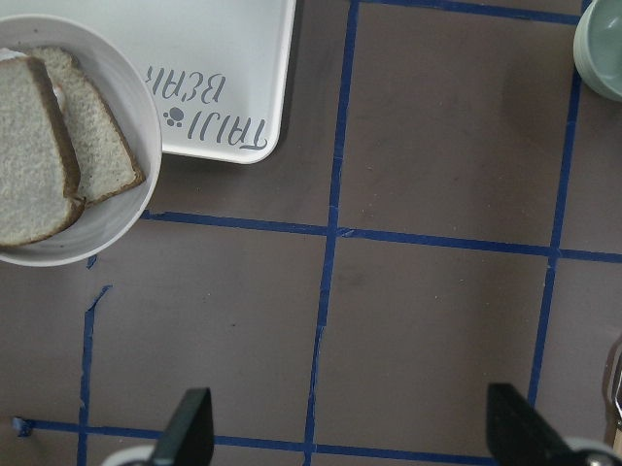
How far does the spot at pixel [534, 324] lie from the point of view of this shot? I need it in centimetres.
The depth of the spot at pixel [534, 324] is 48.7 cm.
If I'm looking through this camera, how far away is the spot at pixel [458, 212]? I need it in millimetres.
The spot at pixel [458, 212] is at a depth of 475 mm.
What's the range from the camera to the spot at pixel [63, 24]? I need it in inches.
The spot at pixel [63, 24] appears at a camera distance of 12.4 in.
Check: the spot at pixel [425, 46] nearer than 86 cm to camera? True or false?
true
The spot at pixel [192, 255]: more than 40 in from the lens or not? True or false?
false
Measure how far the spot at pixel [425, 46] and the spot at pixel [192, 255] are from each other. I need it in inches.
As the crow flies, the spot at pixel [425, 46] to the spot at pixel [192, 255] is 12.6 in.
